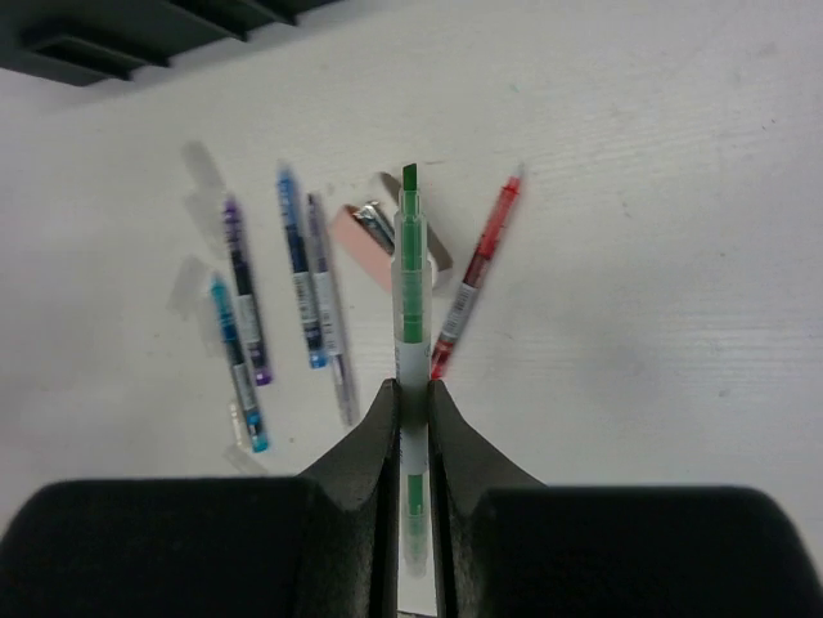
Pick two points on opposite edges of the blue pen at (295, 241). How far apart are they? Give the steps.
True size ≈ 12.0 cm
Opposite edges: (283, 165), (317, 367)
Apparent size = √((317 - 283)² + (367 - 165)²) = 205 px
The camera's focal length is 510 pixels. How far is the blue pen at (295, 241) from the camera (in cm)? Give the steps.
Distance from the camera = focal length × true size / apparent size = 510 × 12.0 / 205 = 29.9 cm
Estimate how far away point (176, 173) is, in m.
0.319
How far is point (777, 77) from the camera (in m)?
0.209
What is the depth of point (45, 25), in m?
0.244
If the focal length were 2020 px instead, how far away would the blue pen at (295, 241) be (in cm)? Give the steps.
Distance from the camera = focal length × true size / apparent size = 2020 × 12.0 / 205 = 118.2 cm
